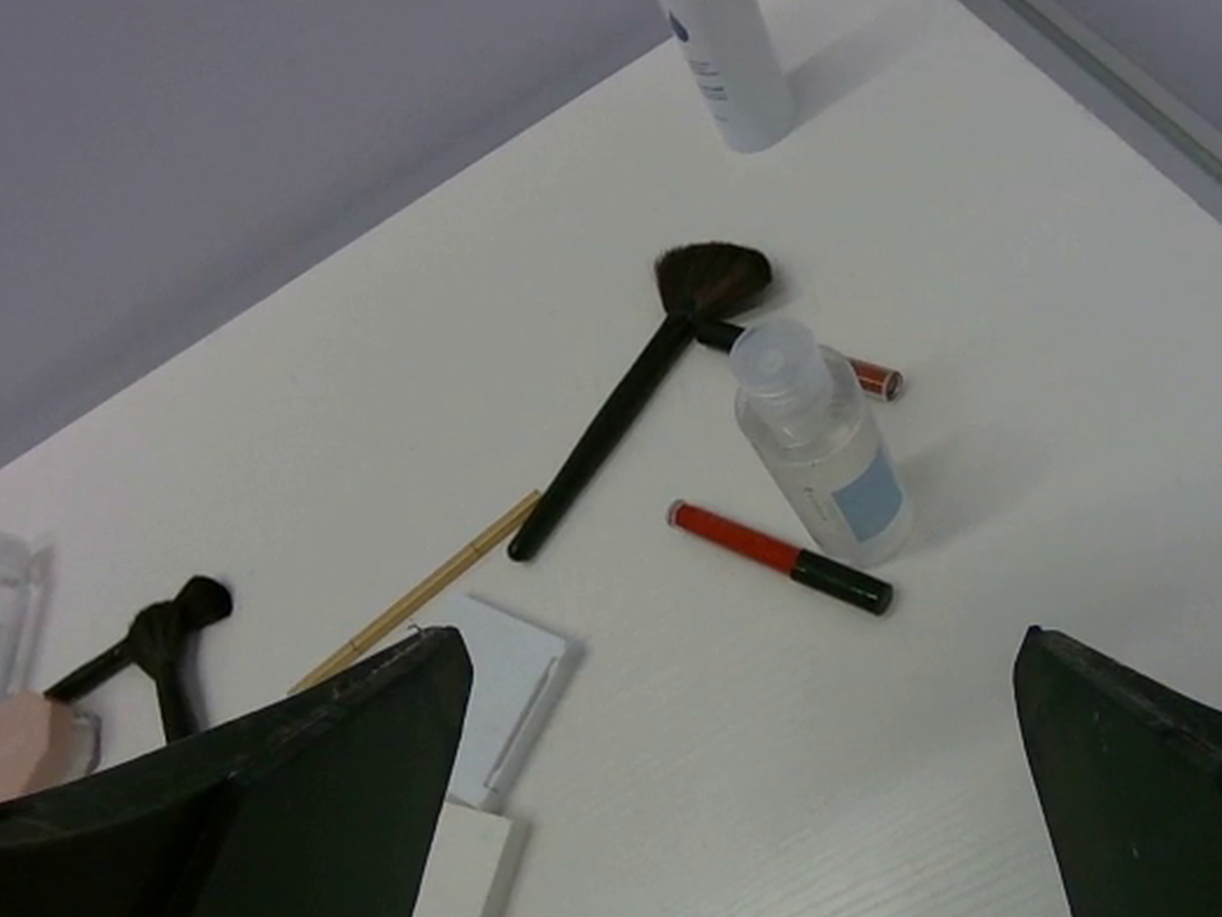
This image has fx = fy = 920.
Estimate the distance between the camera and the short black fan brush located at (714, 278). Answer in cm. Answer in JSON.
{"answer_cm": 44.3}
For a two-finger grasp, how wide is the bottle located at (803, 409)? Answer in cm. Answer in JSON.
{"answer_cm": 3.6}
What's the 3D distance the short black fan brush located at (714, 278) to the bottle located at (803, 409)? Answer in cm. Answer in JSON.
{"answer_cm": 19.1}
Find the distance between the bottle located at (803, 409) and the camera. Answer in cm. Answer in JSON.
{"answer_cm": 27.3}
